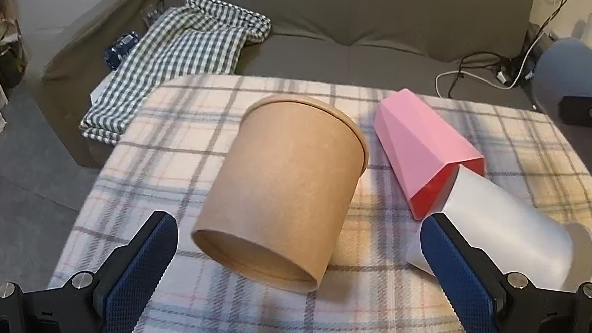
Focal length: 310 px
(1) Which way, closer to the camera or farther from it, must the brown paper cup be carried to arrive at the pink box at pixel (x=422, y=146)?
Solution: farther
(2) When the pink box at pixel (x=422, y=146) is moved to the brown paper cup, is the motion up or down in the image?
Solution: down
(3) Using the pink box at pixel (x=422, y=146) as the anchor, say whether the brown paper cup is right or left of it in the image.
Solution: left
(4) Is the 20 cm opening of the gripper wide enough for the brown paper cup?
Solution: yes
